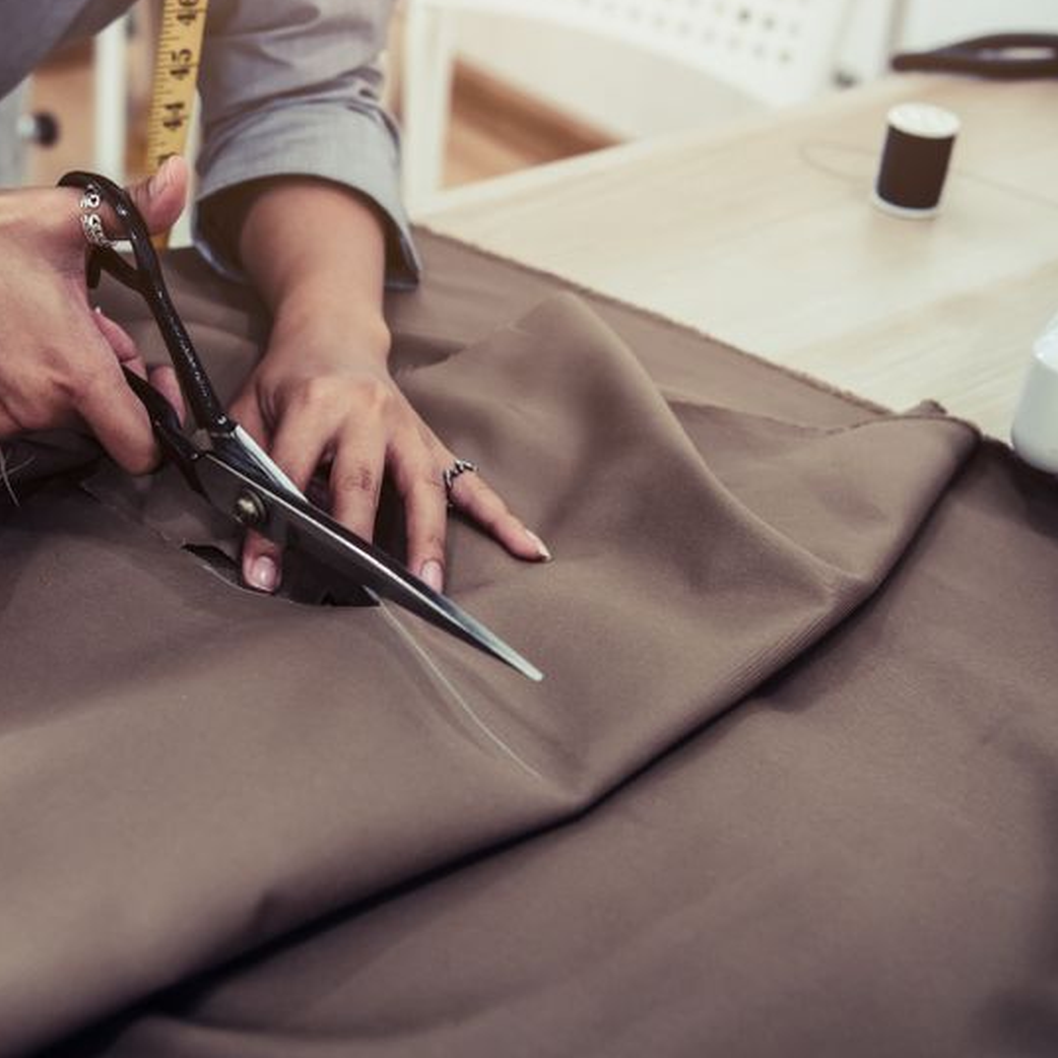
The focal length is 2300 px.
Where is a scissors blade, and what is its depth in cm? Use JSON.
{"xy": [345, 550], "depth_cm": 84.0}
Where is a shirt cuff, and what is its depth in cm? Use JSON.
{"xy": [312, 158], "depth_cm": 109.9}
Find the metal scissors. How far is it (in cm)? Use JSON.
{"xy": [235, 450], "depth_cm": 88.8}
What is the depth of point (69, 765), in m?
0.739
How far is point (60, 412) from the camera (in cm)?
89.8
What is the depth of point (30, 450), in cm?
90.1
